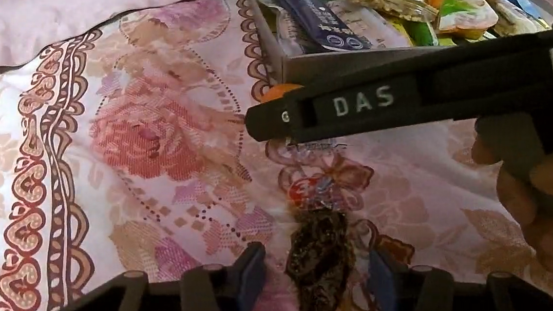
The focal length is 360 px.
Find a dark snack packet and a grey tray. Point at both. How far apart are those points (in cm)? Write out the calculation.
Dark snack packet: at (319, 262), depth ≈ 15.2 cm
Grey tray: at (314, 64), depth ≈ 21.1 cm
Difference in the image plane ≈ 10.2 cm
Depth difference = 21.1 − 15.2 = 5.9 cm
Total distance = √(difference in the image plane² + depth difference²) = √(10.2² + 5.9²) = 11.8 cm
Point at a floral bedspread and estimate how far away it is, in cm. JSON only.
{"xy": [120, 145], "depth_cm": 18.3}
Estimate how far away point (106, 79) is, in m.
0.21
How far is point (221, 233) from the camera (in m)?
0.16
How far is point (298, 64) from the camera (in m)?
0.21
